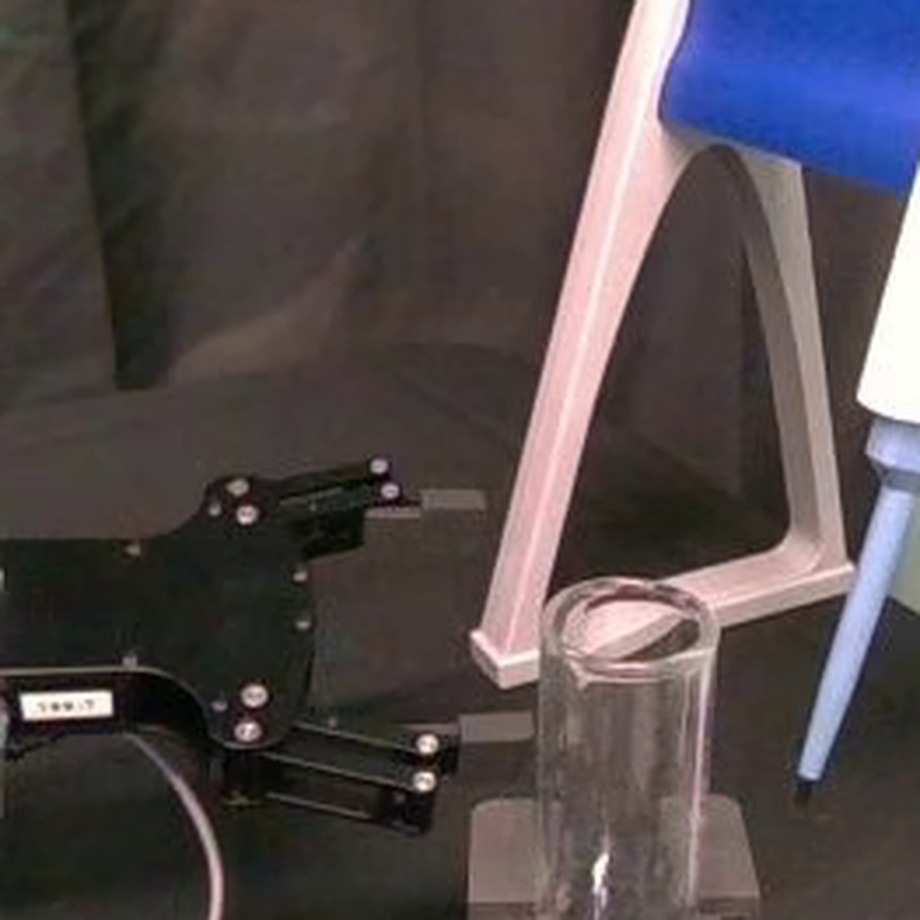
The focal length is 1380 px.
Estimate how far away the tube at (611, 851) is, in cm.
14.4
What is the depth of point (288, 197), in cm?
77.5
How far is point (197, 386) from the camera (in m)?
0.771
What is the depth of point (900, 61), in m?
0.358
